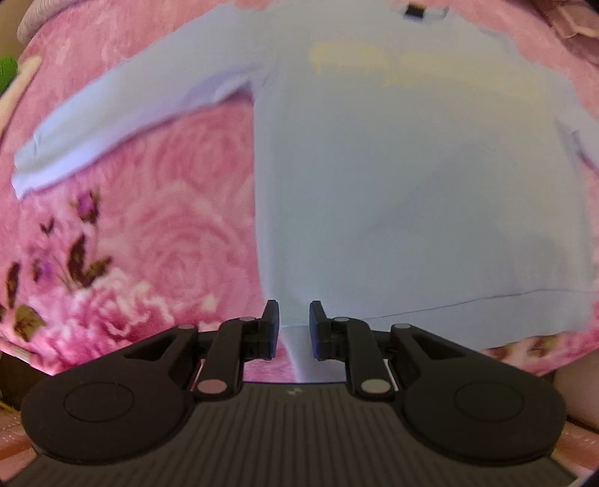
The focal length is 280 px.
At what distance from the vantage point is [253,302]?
0.774ft

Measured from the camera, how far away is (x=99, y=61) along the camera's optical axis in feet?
1.018

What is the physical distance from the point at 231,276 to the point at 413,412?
0.686 ft

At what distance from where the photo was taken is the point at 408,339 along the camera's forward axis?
83 mm

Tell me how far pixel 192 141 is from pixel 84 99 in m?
0.235

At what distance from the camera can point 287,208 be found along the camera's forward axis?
0.250 metres

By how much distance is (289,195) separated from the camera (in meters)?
0.252

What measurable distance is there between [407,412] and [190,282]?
0.223 metres

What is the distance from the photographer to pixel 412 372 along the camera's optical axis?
2.64 inches

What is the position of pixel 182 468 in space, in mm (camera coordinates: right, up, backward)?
(-21, -42, -36)

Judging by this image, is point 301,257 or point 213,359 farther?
point 301,257

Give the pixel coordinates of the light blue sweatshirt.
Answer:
[412,187]

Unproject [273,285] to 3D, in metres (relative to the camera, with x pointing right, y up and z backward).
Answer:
(-0.018, -0.037, -0.235)

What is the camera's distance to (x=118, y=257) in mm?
241

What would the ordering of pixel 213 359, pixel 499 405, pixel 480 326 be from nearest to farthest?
pixel 499 405 < pixel 213 359 < pixel 480 326

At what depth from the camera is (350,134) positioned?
0.259 meters

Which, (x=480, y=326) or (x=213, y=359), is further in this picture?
(x=480, y=326)

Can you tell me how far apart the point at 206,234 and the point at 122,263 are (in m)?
0.094
